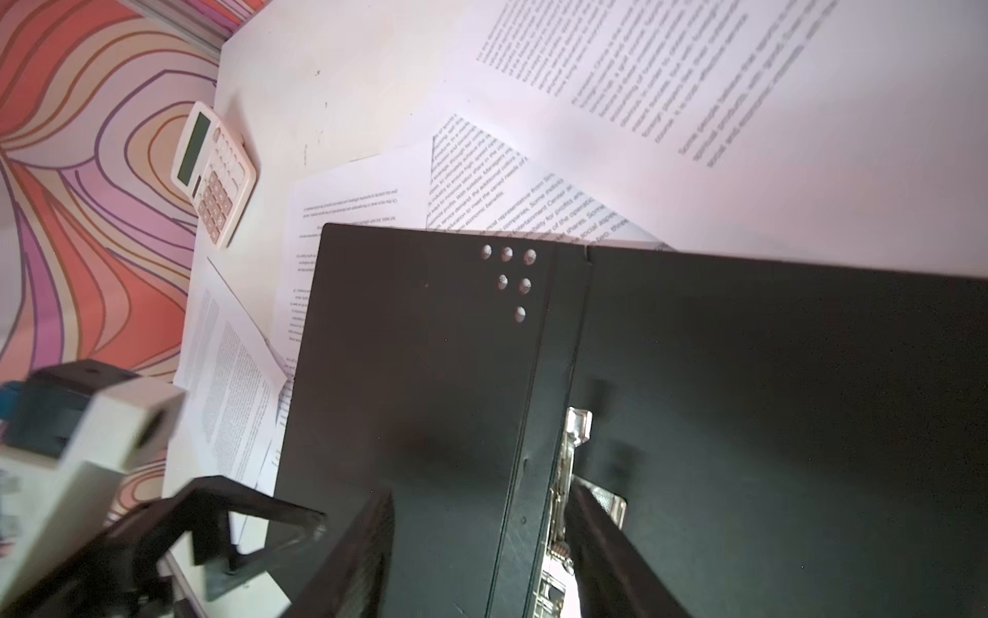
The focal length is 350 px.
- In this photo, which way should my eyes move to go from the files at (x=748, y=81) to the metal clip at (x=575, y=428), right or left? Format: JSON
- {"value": "left"}
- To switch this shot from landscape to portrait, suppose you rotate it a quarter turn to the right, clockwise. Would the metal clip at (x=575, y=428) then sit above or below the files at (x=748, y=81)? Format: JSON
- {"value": "above"}
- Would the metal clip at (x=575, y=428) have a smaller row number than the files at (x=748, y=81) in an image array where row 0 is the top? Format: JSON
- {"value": "no"}
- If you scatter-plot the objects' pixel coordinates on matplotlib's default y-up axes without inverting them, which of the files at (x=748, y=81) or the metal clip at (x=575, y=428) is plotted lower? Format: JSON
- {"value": "the files"}
